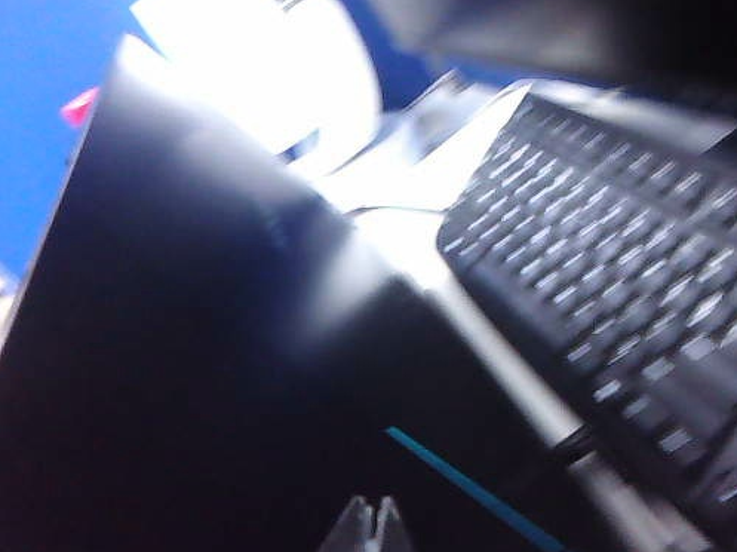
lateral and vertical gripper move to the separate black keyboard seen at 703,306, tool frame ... right 126mm, down 101mm
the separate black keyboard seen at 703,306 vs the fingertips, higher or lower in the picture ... higher
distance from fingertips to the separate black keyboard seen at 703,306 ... 246mm
